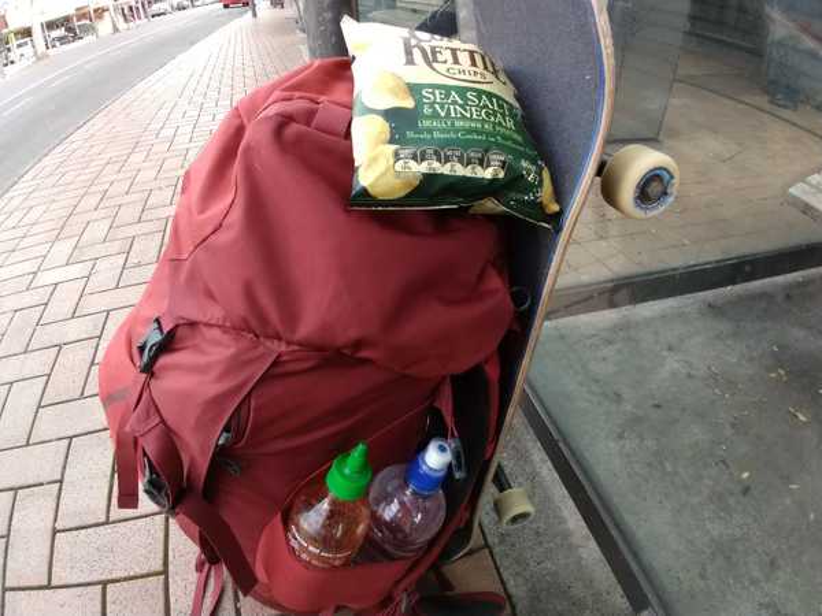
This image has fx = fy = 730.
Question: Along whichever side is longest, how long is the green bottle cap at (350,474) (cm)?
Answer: 5.3

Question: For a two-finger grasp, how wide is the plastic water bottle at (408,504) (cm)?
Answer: 8.2

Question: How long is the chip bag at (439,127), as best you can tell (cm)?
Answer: 23.8

